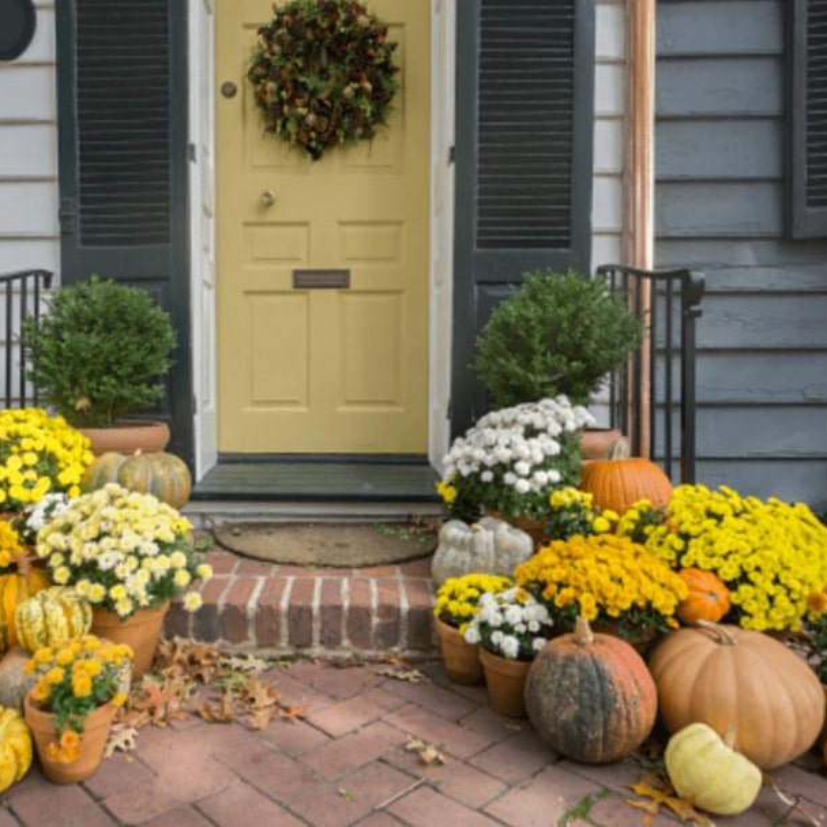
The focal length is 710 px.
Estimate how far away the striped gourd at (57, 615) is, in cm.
161.9
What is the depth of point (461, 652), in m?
1.818
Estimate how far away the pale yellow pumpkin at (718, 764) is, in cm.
131.4
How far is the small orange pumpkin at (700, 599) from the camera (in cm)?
165.9
